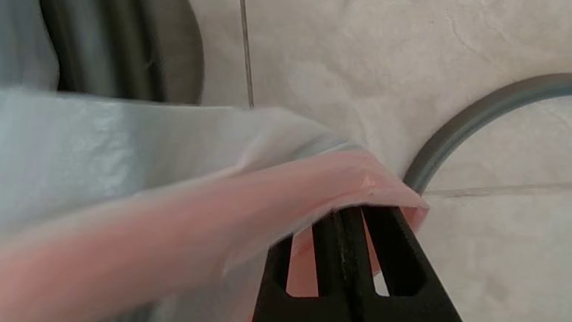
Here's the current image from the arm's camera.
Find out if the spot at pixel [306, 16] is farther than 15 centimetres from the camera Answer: yes
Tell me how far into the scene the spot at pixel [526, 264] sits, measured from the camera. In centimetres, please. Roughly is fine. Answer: It's roughly 36 centimetres from the lens.
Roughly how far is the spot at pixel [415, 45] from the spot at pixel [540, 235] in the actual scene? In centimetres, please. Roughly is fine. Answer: The distance is about 18 centimetres.
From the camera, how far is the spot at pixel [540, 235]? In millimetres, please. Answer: Somewhere near 357 millimetres.
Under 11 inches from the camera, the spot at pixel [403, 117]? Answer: no
